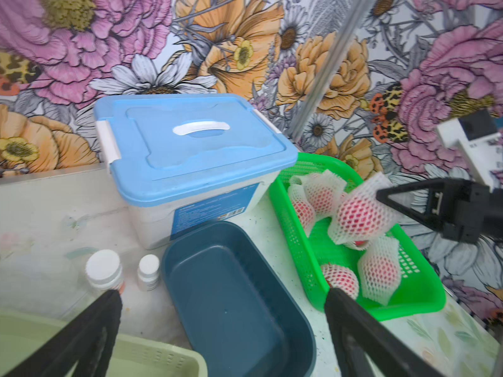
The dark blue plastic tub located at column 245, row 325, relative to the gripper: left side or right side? right
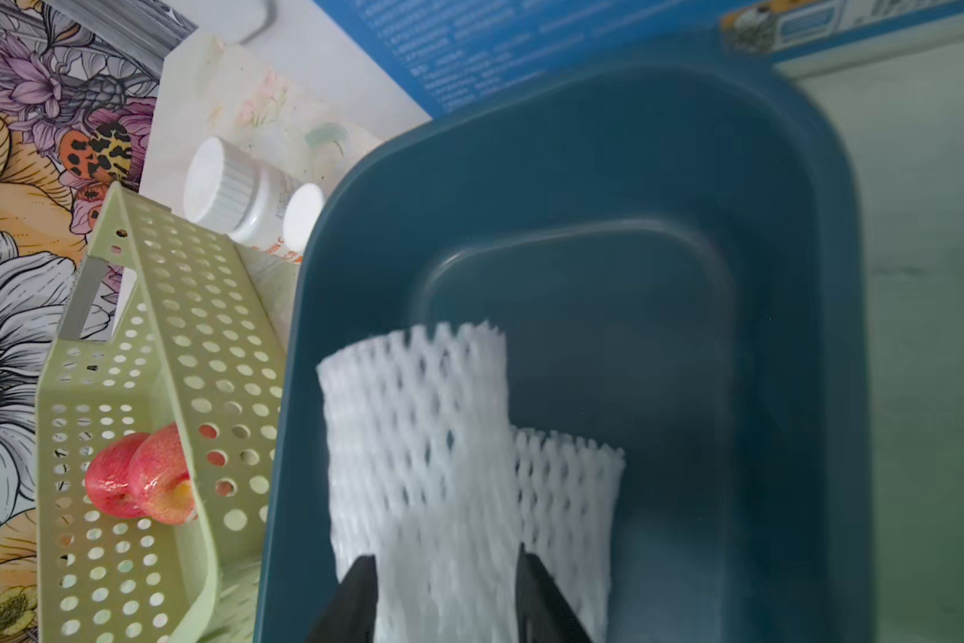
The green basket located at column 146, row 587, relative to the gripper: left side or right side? left
